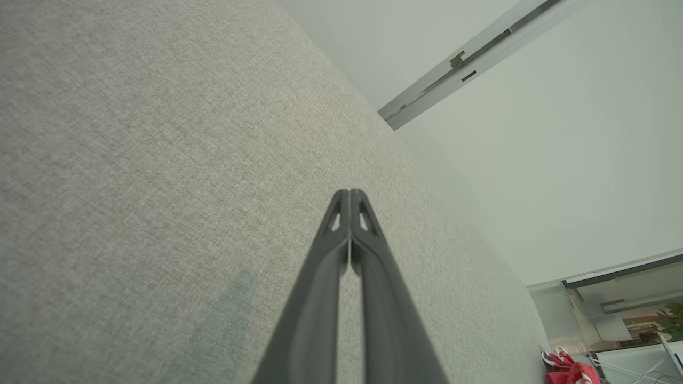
Operator: Going by depth from the camera, is point (415, 221) the nearer one relative to point (515, 249)?
Robot: yes
Operator: Which is closer to where the photo was taken from, point (562, 187) or point (87, 197)?
Robot: point (87, 197)
Operator: From the camera's viewpoint, is point (578, 269) closer in than point (286, 111)?
Robot: no
Operator: What depth does the camera see point (442, 137) at (centimetres)?
Robot: Estimated at 72.2 cm.
Operator: How far do you reckon point (515, 249) is from point (442, 137) (centimetres)?
Robot: Around 55.5 cm.
Operator: Give the 3D distance separating point (578, 269) and point (87, 197). Use centimetres.
Robot: 132.9 cm or so.
